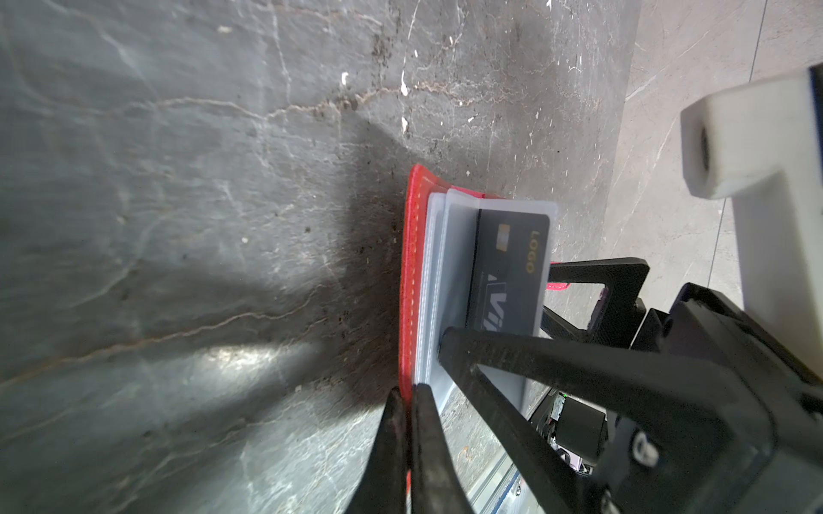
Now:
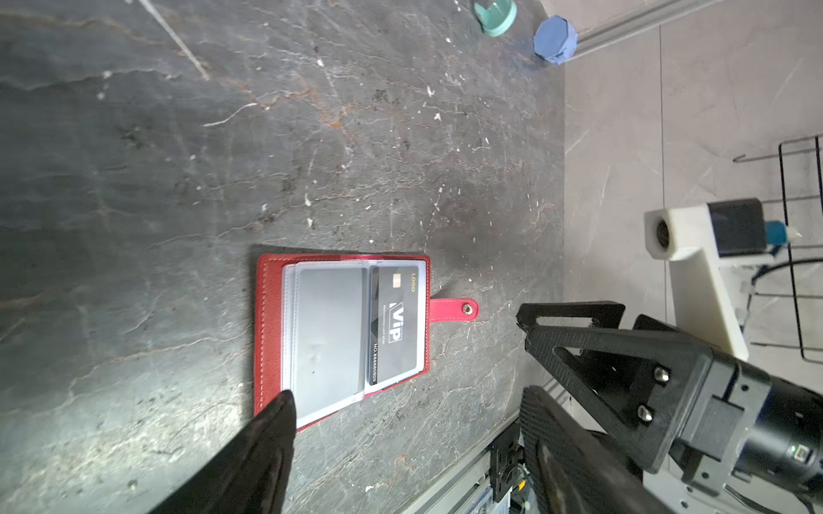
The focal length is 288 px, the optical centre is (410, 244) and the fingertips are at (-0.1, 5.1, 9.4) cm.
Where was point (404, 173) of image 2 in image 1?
[510, 78]
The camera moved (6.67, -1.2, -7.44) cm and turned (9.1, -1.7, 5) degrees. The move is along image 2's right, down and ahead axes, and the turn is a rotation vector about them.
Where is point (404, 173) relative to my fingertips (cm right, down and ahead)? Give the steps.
In image 1: (510, 78)
Lens distortion: small
Without the rotation = (510, 78) rotated by (-9.1, 1.7, -5) degrees = (500, 125)
Disparity in x = 500 - 404 = 96 px
Pixels from centre = 500 - 410 = 90 px
Depth = (focal length · move right - pixels from centre · move ahead) / disparity = (288 · 6.67 - 90 · (-7.44)) / 96 = (1920.96 - (-669.6)) / 96 = 2590.56 / 96 = 27.0 cm
Right of the camera ≈ -0.6 cm
Down from the camera ≈ -6.2 cm
From the fingertips = (right, down, depth) - fingertips = (-0.6, -6.2, 27.0) - (-0.1, 5.1, 9.4) = (-0.5, -11.3, 17.6) cm
Between the fingers? no
